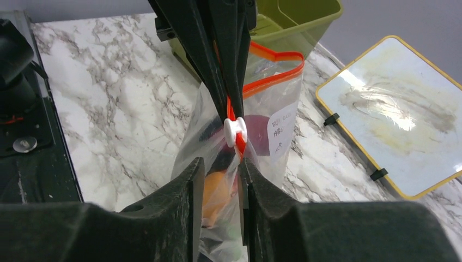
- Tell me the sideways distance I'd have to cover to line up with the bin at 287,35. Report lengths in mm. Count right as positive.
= 112
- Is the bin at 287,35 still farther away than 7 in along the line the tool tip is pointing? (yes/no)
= yes
